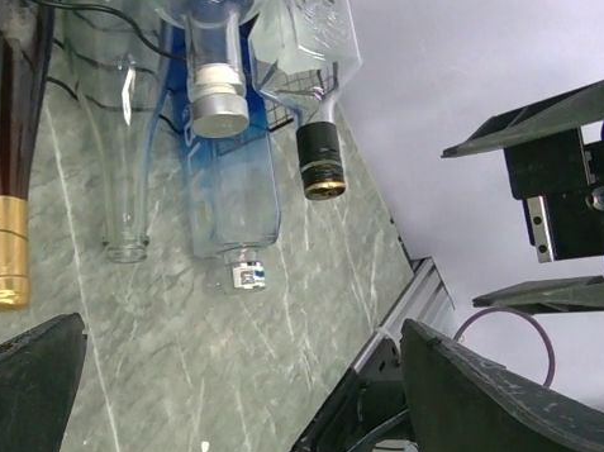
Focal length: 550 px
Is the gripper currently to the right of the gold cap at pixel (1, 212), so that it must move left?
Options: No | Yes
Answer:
Yes
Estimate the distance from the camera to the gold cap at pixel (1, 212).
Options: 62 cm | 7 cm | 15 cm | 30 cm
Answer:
30 cm
